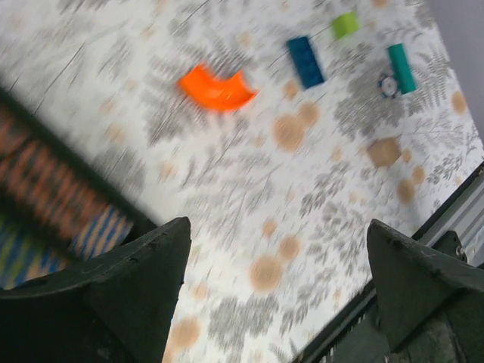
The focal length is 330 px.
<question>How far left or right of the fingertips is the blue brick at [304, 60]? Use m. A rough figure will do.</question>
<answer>Right by 0.03 m.</answer>
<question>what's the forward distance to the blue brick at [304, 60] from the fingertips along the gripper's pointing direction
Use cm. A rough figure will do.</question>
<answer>30 cm.</answer>
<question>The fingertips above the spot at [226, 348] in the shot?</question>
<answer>Yes.</answer>
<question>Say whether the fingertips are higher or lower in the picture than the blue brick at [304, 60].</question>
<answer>Lower.</answer>
